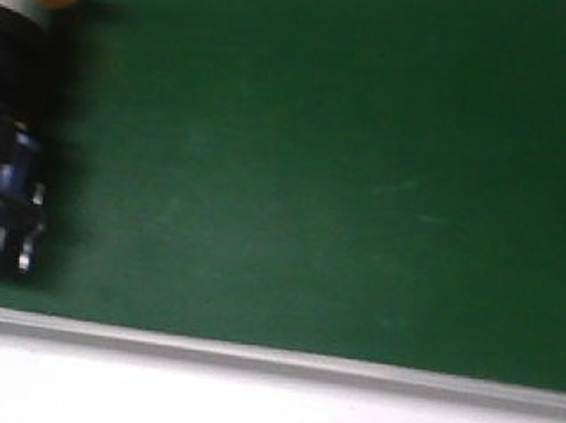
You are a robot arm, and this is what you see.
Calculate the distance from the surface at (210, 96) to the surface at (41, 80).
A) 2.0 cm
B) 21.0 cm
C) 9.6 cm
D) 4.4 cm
D) 4.4 cm
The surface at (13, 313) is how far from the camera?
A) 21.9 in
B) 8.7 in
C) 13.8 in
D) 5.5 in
B) 8.7 in
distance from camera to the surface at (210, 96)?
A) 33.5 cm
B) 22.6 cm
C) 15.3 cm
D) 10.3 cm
B) 22.6 cm
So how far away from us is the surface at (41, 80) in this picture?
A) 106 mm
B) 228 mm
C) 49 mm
B) 228 mm
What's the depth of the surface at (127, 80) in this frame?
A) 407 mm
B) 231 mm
B) 231 mm
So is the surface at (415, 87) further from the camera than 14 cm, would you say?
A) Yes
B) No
A) Yes
